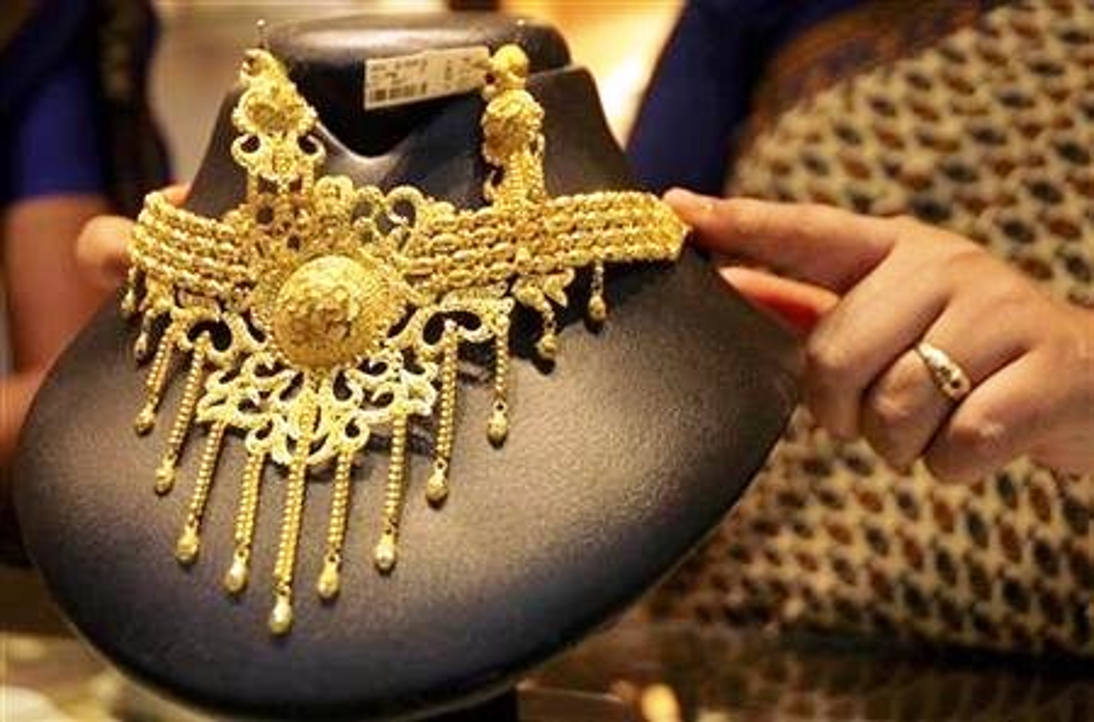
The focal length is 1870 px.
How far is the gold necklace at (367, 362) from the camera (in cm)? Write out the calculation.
Opposite edges: (527, 77), (153, 488)
Physical size ≈ 13.8 cm
Size in the image = √((527 - 153)² + (488 - 77)²) = 556 px
Distance from the camera = focal length · physical size / size in the image = 1870 · 13.8 / 556 = 46.4 cm
